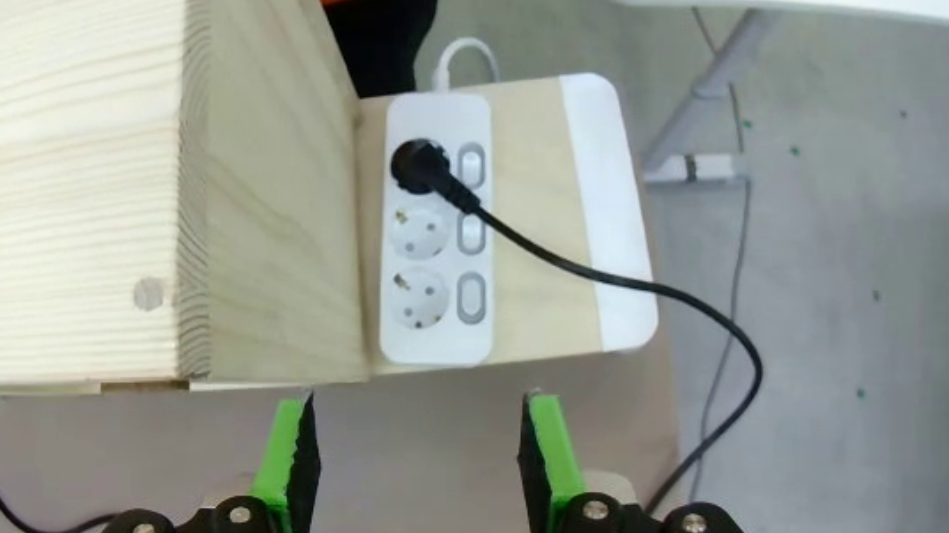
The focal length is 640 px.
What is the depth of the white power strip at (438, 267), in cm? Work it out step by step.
Actual size: about 17.7 cm
Opposite edges: (436, 363), (442, 92)
Apparent size = sqrt((442 - 436)^2 + (363 - 92)^2) = 271 px
Depth = focal length * actual size / apparent size = 640 * 17.7 / 271 = 41.8 cm
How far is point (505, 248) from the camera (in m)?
0.427
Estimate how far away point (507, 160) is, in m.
0.441
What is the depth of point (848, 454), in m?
1.207
